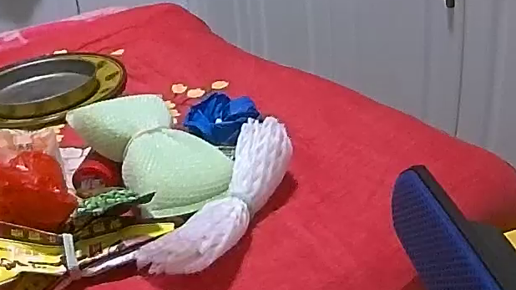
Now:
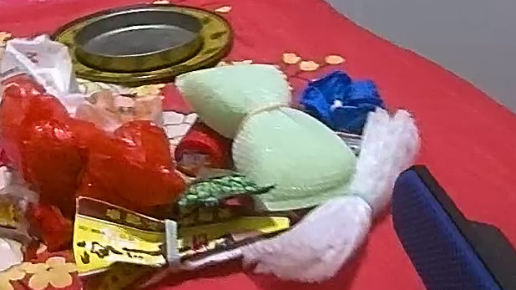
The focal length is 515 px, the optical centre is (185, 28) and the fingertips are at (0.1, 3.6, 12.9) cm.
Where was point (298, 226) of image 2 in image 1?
[180, 227]
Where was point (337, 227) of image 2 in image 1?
[213, 223]
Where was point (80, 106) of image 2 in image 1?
out of view
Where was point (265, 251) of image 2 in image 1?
[152, 252]
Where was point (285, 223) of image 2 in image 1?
[170, 227]
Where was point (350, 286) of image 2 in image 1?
[236, 275]
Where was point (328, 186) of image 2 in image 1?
[211, 193]
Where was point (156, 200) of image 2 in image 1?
[54, 218]
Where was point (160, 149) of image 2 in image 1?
[52, 172]
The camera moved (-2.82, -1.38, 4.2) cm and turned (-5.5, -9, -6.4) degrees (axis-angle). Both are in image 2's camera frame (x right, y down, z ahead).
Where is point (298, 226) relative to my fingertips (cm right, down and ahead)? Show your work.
Same point in image 1: (180, 227)
Lens distortion: too large to triangulate
Estimated depth ≈ 25.3 cm
Right of the camera ≈ 6.0 cm
Down from the camera ≈ 10.5 cm
From the fingertips = (right, down, depth) − fingertips = (6.0, 10.5, 25.3) − (0.1, 3.6, 12.9) = (5.9, 6.9, 12.4) cm
Between the fingers? no
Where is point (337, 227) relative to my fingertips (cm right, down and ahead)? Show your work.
Same point in image 1: (213, 223)
Lens distortion: too large to triangulate
Estimated depth ≈ 24.4 cm
Right of the camera ≈ 7.9 cm
Down from the camera ≈ 10.3 cm
From the fingertips = (right, down, depth) − fingertips = (7.9, 10.3, 24.4) − (0.1, 3.6, 12.9) = (7.8, 6.7, 11.5) cm
Between the fingers? no
